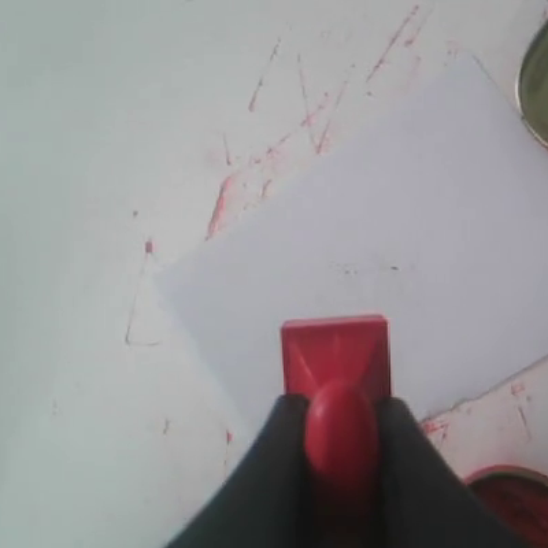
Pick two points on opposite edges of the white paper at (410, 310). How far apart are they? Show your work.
Actual size ~ 10.3 cm
Edge pixels: (311, 173), (473, 397)
Apparent size = sqrt((473 - 311)**2 + (397 - 173)**2) = 276 px
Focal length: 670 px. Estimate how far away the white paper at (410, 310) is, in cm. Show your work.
Distance = focal length * actual size / apparent size = 670 * 10.3 / 276 = 25.0 cm
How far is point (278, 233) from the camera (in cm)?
25.7
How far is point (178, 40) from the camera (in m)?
0.276
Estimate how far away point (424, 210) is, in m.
0.249
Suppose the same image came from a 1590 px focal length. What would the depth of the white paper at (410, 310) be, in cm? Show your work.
Distance = focal length * actual size / apparent size = 1590 * 10.3 / 276 = 59.3 cm
